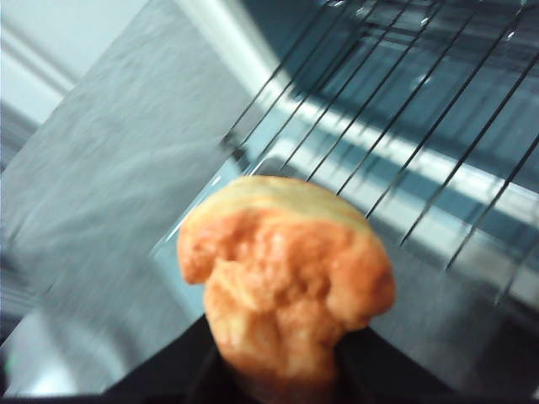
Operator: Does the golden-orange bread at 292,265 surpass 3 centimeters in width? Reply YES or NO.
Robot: YES.
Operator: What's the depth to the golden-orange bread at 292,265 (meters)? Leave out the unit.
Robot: 0.074
